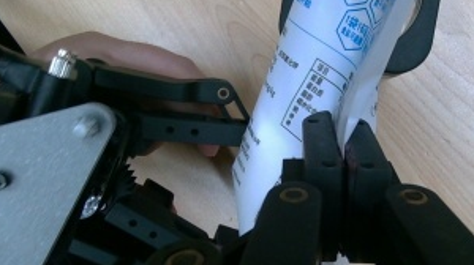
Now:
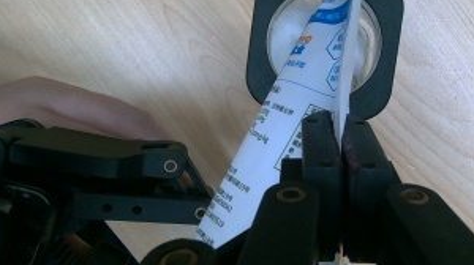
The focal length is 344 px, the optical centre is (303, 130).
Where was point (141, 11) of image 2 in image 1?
out of view
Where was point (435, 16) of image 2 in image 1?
out of view
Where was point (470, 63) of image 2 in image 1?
out of view
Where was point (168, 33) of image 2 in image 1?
out of view
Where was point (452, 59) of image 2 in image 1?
out of view
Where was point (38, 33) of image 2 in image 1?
out of view
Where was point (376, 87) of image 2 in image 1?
[417, 37]
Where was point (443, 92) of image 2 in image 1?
out of view
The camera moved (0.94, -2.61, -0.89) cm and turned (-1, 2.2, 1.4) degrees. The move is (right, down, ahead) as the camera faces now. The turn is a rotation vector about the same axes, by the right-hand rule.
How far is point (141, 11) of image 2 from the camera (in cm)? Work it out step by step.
Match in image 1: out of view, so can't triangulate
Depth ≈ 24.9 cm
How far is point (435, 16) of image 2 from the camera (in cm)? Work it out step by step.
Match in image 1: out of view, so can't triangulate
Depth ≈ 24.6 cm
